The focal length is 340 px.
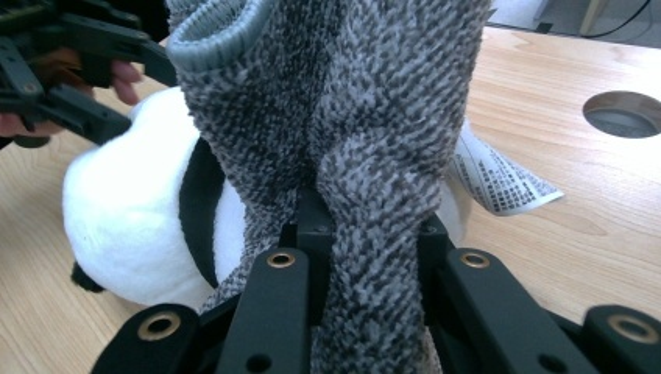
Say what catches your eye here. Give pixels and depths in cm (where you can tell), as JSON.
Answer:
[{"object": "panda", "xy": [125, 211], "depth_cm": 13.8}, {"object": "grey knit", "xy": [351, 117], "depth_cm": 7.4}, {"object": "white printed label", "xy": [499, 178]}]

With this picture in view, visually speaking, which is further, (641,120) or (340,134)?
(641,120)

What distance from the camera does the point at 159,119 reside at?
6.56 inches

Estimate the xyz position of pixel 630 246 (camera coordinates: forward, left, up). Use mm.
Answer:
(186, -167, -33)

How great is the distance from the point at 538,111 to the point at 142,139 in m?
0.271

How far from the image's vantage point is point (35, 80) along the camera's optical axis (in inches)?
7.32

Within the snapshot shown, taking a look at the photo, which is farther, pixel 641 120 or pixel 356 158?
pixel 641 120

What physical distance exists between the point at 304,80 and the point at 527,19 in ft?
5.719

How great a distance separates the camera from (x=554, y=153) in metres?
0.233

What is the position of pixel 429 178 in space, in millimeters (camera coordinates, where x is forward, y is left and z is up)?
(75, -22, 2)

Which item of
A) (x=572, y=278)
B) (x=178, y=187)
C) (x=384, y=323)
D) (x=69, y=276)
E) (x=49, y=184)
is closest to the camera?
(x=384, y=323)

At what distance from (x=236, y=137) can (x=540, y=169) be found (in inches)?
8.70

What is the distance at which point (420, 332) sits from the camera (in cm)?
7.3

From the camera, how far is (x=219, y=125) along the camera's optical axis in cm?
7.9

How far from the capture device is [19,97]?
7.18 inches

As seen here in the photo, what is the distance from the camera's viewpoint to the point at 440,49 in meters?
0.068

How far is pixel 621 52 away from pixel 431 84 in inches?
12.38

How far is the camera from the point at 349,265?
0.241 ft
